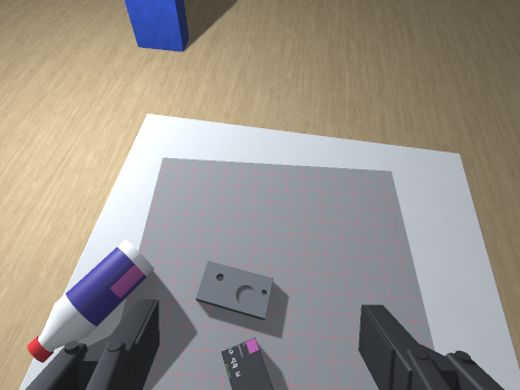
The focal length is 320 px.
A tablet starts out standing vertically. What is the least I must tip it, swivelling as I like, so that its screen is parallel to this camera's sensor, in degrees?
60
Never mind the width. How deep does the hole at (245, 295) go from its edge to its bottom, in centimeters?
0.3
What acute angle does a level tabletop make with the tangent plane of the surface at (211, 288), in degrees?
0
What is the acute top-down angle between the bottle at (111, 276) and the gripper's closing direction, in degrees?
51
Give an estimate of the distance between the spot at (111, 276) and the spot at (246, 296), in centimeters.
18.9
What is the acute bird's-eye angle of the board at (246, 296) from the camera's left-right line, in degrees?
13
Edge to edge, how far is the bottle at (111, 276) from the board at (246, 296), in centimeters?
7.1
